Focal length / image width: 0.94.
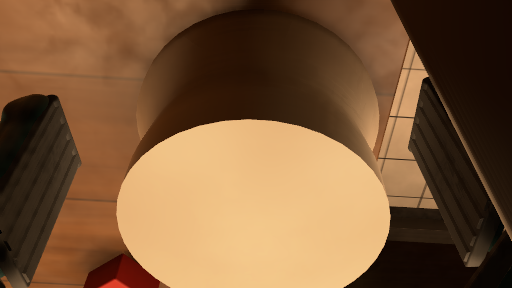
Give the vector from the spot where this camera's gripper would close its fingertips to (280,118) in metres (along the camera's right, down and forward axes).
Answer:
(0.015, -0.005, 0.089)

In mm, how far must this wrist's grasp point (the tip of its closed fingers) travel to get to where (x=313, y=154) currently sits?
101

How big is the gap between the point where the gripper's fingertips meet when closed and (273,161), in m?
0.098

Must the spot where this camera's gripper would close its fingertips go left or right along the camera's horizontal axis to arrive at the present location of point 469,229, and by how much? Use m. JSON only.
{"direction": "right", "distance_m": 0.050}

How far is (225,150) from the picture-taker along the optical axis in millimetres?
230

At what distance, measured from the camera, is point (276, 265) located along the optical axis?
0.893ft

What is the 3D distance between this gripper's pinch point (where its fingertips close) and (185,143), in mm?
99

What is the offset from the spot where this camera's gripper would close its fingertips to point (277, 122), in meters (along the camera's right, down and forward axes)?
(0.014, -0.003, 0.086)

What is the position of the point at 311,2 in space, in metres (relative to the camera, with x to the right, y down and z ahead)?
(0.034, -0.087, 0.295)

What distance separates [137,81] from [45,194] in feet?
0.737

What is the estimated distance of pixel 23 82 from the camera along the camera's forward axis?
0.336 meters

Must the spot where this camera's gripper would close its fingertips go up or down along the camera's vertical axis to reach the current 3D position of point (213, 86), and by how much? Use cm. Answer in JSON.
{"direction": "up", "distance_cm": 2.4}

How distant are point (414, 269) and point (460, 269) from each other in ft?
0.542

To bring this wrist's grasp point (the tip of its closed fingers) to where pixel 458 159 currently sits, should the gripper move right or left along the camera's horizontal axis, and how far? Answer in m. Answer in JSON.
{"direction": "right", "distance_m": 0.049}

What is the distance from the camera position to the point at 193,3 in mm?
298

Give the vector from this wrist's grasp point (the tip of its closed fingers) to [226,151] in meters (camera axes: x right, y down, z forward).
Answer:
(-0.010, 0.010, 0.094)

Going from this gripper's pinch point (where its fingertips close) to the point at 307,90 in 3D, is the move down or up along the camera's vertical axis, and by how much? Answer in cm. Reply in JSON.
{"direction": "up", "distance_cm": 2.2}

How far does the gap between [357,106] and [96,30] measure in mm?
173

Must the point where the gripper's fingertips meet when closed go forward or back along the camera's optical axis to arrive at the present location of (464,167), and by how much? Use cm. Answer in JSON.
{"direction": "back", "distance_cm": 3.1}

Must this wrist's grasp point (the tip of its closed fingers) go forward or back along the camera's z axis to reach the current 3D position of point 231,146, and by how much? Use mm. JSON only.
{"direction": "forward", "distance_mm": 93}
